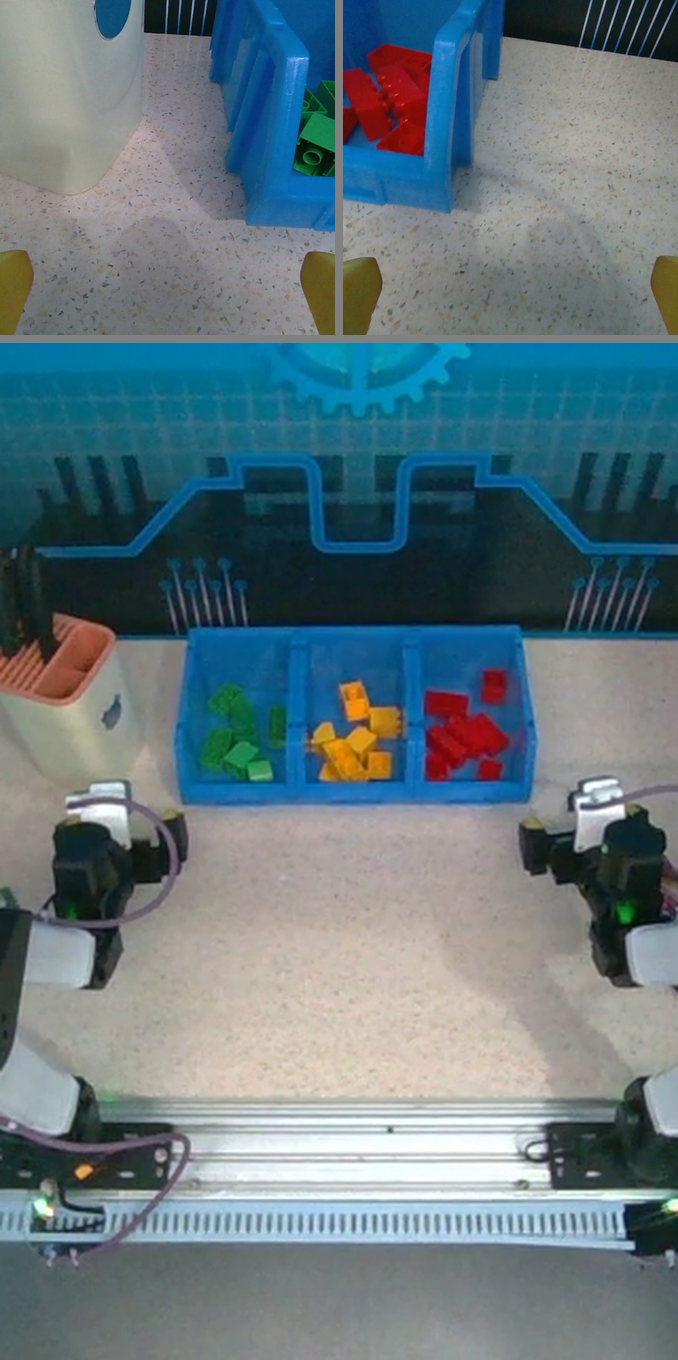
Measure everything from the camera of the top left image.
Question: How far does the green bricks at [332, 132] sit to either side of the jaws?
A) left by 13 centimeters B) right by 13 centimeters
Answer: B) right by 13 centimeters

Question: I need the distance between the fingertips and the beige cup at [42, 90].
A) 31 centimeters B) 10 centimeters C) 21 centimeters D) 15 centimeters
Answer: B) 10 centimeters

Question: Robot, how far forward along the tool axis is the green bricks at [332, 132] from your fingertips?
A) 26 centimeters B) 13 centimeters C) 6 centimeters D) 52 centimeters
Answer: B) 13 centimeters

